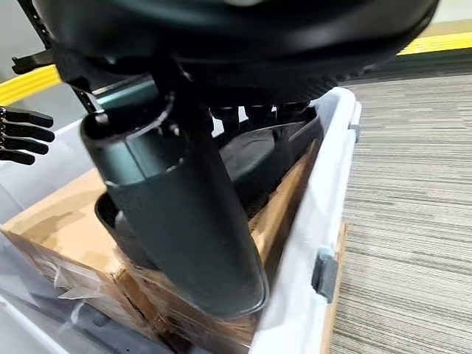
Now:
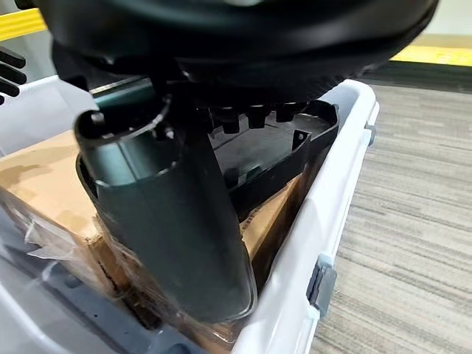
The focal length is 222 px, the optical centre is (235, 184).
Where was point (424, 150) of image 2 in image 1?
[418, 135]
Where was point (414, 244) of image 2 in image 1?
[429, 228]
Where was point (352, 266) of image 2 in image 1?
[371, 260]
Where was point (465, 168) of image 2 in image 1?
[462, 146]
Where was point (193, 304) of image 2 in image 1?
on the gripper
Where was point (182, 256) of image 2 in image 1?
on the gripper
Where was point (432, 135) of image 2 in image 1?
[422, 120]
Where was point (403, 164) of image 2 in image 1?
[400, 152]
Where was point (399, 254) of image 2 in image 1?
[415, 240]
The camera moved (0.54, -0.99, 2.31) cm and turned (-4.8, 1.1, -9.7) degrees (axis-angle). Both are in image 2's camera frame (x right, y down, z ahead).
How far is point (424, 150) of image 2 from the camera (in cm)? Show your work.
In image 1: (418, 135)
Lens distortion: small
Without the rotation = (418, 135) rotated by (4.8, -1.1, 9.7) degrees = (421, 148)
Disparity in x = 421 - 424 = -3 px, too small to triangulate
Estimated depth: about 93.9 cm
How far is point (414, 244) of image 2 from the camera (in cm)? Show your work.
In image 1: (429, 228)
Lens distortion: small
Without the rotation = (429, 228) rotated by (4.8, -1.1, 9.7) degrees = (410, 239)
Disparity in y = 239 - 244 = -5 px, too small to triangulate
Estimated depth: about 64.6 cm
